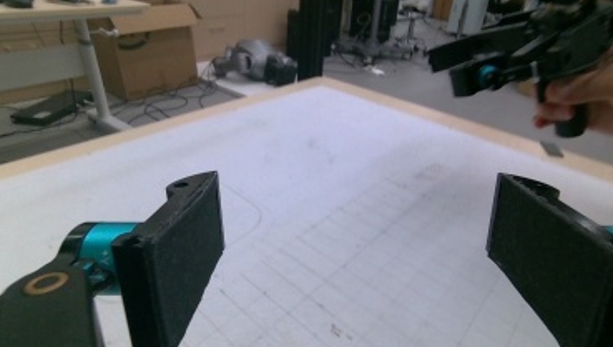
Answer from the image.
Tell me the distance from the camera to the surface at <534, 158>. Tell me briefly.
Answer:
Around 460 millimeters.
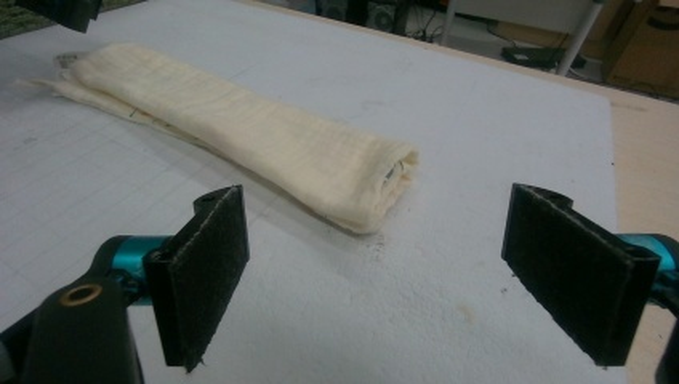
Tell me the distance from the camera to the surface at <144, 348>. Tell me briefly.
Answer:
Around 152 millimeters.
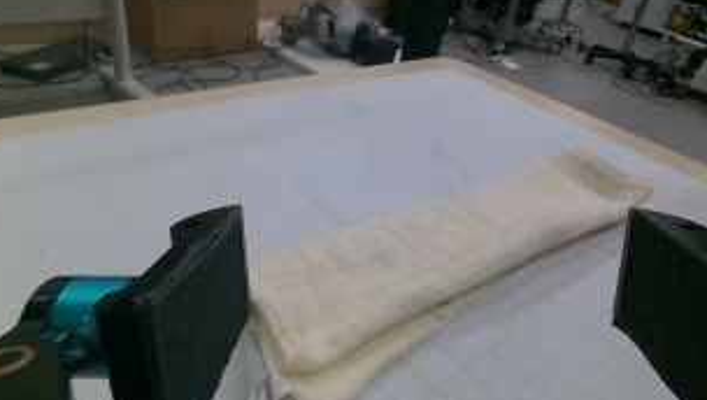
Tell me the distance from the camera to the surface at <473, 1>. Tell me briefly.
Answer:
Around 3558 millimeters.
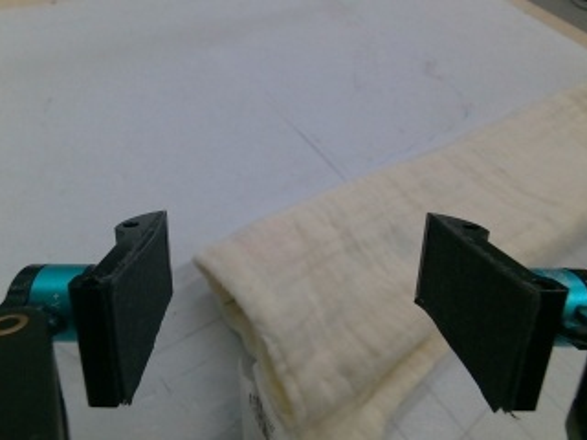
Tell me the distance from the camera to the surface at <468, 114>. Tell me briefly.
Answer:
Around 266 millimeters.
